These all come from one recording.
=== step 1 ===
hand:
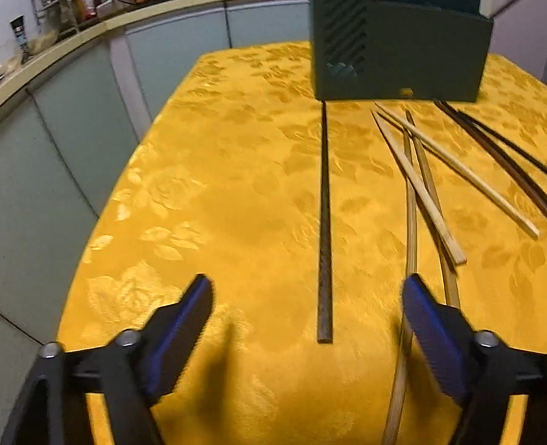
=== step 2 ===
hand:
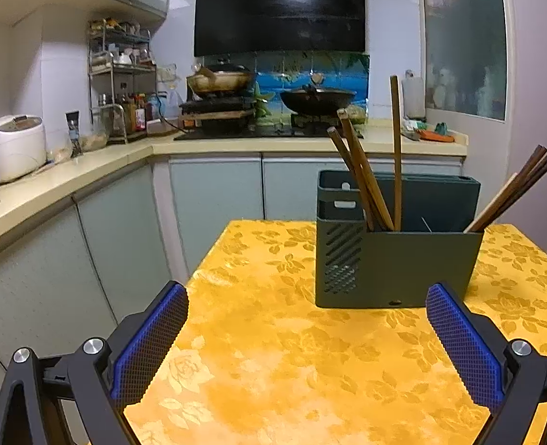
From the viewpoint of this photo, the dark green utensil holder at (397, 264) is 33cm away.
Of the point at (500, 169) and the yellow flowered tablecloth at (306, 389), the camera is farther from the point at (500, 169).
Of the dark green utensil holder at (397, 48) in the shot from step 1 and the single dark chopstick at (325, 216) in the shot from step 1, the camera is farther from the dark green utensil holder.
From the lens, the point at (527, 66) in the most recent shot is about 52cm away.
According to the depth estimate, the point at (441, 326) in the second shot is 9cm from the camera.
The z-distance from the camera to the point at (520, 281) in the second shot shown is 35cm.
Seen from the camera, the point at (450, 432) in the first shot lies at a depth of 9cm.
